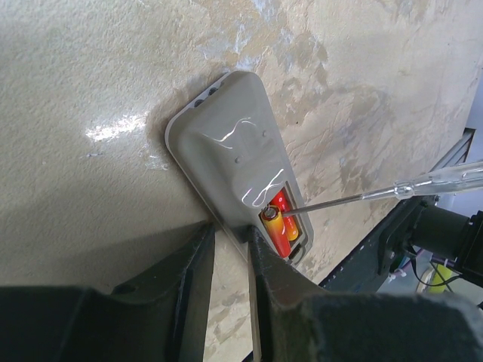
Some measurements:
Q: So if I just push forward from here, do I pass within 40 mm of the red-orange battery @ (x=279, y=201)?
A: Yes.
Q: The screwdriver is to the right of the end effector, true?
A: Yes.
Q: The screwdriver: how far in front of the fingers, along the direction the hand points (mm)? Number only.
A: 21
